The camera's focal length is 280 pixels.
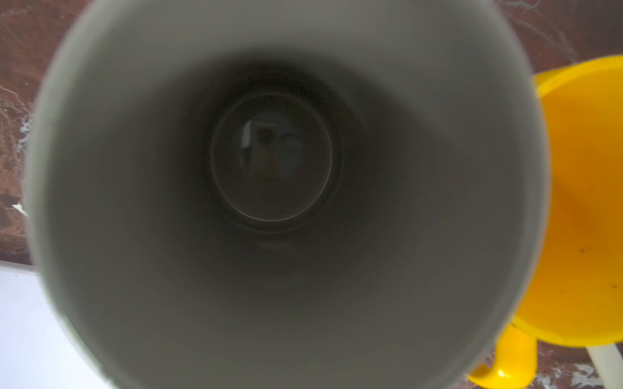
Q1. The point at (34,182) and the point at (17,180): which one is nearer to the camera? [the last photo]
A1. the point at (34,182)

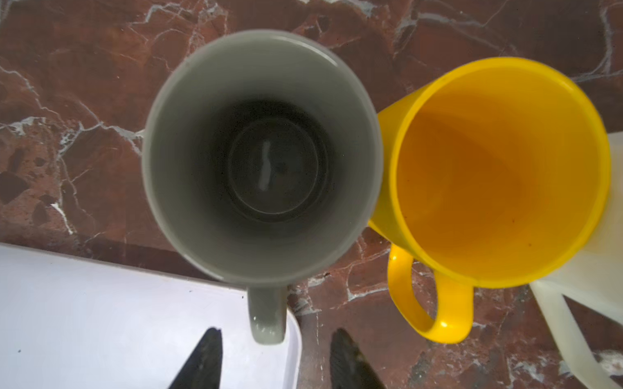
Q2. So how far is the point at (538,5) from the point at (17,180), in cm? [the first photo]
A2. 34 centimetres

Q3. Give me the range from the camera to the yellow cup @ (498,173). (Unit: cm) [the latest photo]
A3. 17 centimetres

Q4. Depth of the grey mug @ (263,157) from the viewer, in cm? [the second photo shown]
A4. 19 centimetres

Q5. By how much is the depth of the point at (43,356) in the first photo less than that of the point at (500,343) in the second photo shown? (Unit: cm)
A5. 7 centimetres

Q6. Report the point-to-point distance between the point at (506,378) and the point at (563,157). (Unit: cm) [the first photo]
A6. 9 centimetres

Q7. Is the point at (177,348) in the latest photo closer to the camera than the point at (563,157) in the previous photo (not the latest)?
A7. no

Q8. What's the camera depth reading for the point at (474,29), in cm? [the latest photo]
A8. 21 centimetres

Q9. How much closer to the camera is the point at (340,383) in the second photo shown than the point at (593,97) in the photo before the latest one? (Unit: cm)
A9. 2 centimetres

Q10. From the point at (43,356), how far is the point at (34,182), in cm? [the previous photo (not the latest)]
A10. 21 centimetres

